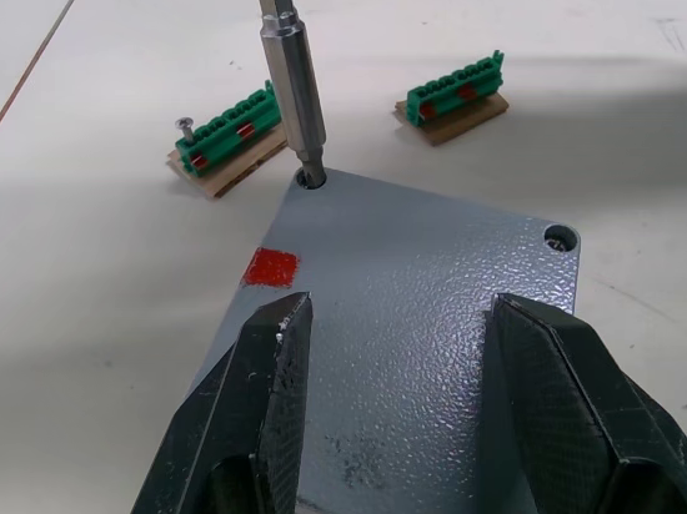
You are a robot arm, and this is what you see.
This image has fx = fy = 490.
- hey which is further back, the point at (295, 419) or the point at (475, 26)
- The point at (475, 26)
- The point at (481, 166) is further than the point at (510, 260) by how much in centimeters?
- 9.6 centimetres
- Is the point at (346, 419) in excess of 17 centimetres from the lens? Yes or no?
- No
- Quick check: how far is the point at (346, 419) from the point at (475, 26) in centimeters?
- 23.6 centimetres
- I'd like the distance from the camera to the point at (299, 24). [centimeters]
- 9.5 centimetres
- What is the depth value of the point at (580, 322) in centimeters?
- 7.5 centimetres
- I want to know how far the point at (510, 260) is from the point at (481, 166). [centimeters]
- 10.5 centimetres
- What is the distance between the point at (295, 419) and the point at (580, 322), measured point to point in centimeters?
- 4.7 centimetres
